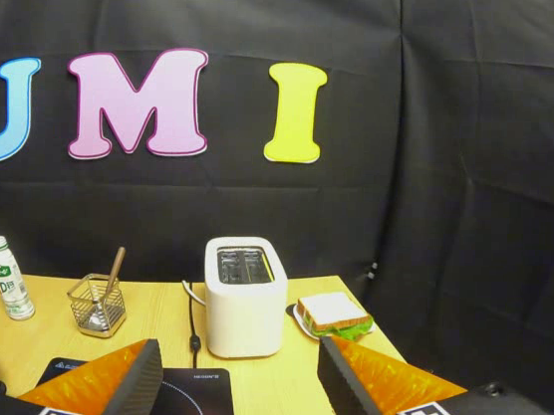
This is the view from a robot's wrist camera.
Input: Would a 9 centimetres slot accommodate the white toaster widthwise? Yes or no?
Output: no
Input: I need to know which of the sandwich and the white toaster is farther from the camera.
Output: the sandwich
